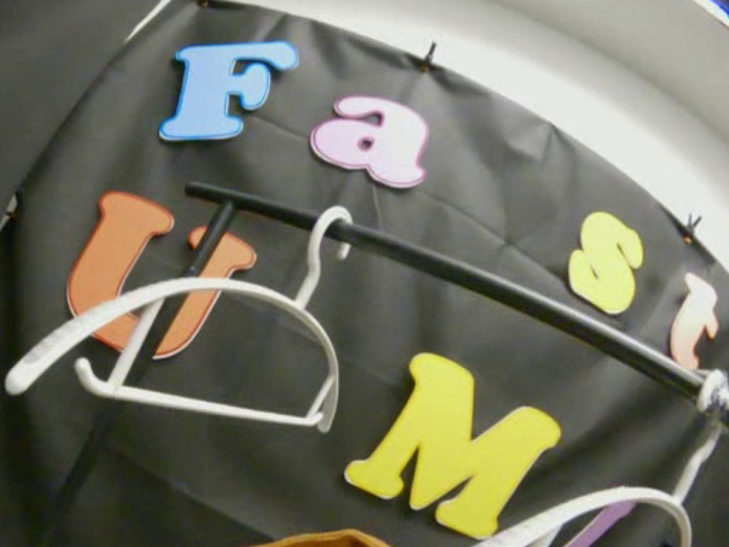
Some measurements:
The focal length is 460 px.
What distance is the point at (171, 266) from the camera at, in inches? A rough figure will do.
Close to 30 inches.
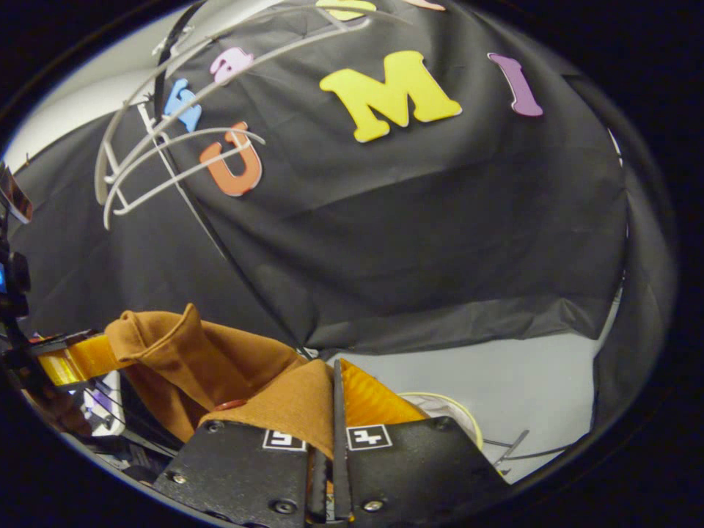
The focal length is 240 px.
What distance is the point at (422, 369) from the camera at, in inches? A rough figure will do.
Close to 40 inches.
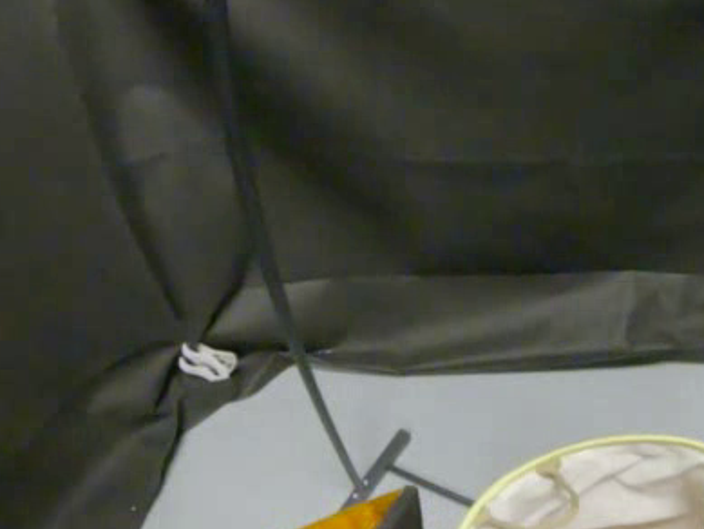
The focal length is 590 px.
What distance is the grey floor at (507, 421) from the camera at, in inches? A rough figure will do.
Close to 46 inches.
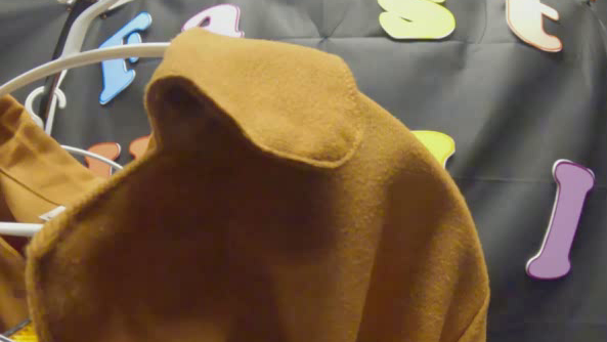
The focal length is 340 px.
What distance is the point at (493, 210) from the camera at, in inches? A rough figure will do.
Close to 23 inches.
